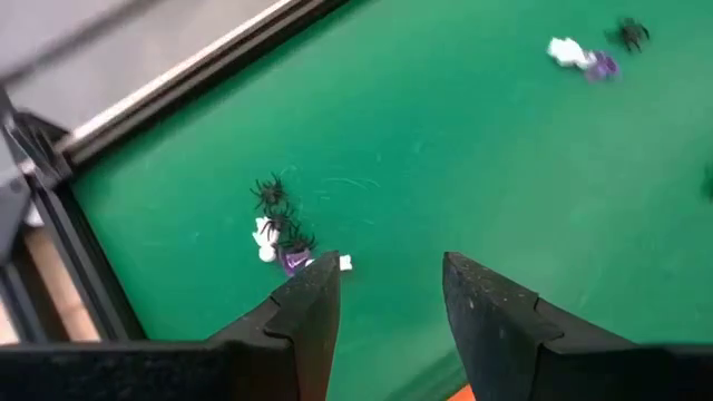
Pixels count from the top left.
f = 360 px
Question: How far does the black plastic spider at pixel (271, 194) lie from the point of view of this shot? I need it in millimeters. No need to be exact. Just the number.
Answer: 302

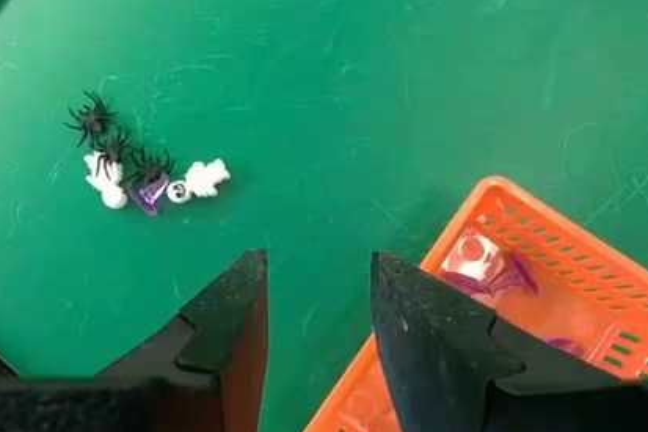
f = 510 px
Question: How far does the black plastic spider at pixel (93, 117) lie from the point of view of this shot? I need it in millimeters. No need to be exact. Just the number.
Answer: 306

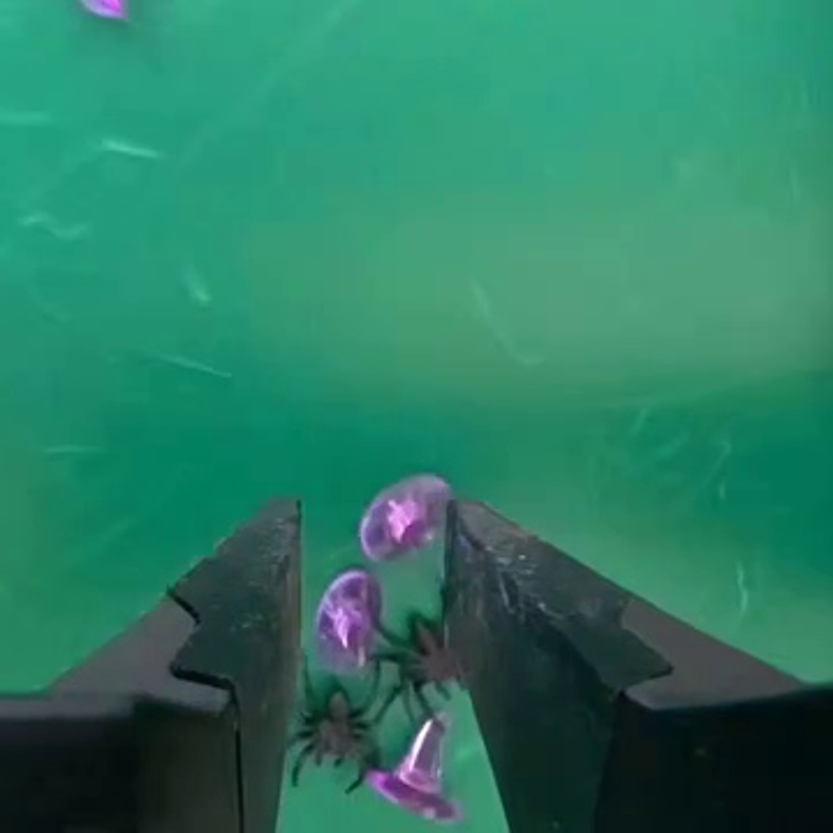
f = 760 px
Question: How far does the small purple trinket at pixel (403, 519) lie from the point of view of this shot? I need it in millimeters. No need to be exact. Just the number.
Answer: 178

